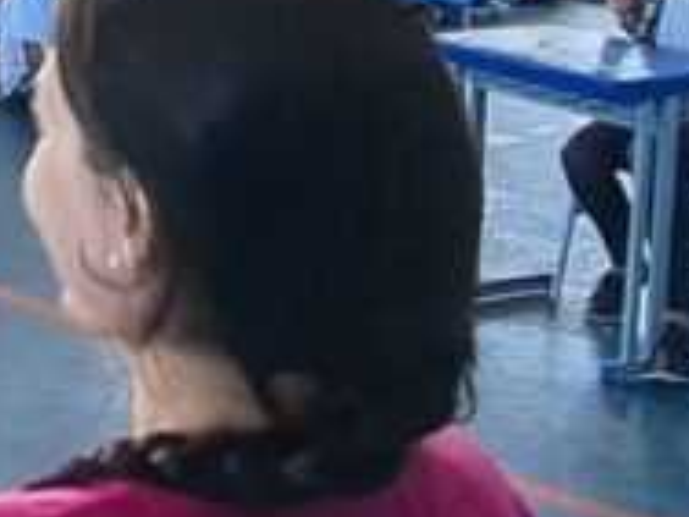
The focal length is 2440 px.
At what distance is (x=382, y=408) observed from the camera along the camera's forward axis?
1.17 meters

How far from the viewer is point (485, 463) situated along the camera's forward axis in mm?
1342

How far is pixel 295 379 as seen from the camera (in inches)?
45.2

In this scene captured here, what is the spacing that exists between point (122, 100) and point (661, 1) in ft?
16.5

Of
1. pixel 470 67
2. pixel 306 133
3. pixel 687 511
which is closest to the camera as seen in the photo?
pixel 306 133

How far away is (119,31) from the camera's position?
1.13 meters

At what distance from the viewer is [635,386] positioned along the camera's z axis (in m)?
5.80

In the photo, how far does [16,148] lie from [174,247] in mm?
7446

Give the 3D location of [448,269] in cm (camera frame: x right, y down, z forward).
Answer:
(5, 1, 117)

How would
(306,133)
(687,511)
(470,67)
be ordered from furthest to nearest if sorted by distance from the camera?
1. (470,67)
2. (687,511)
3. (306,133)

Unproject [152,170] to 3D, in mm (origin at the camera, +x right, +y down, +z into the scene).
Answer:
(-89, -41, 1128)

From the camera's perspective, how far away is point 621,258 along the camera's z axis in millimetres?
6210

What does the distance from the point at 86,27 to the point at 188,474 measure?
215 mm

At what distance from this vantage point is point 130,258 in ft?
3.79

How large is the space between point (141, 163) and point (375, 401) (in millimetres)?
159

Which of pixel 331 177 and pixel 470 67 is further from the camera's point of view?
pixel 470 67

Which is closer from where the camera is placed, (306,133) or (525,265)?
(306,133)

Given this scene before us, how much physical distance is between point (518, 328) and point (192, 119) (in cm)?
522

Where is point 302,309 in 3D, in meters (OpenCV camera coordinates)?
(-0.02, 0.02, 1.13)

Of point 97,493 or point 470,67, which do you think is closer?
point 97,493

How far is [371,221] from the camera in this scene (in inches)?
44.3

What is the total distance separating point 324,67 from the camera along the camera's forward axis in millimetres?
1109

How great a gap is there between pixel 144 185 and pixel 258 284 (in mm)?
71
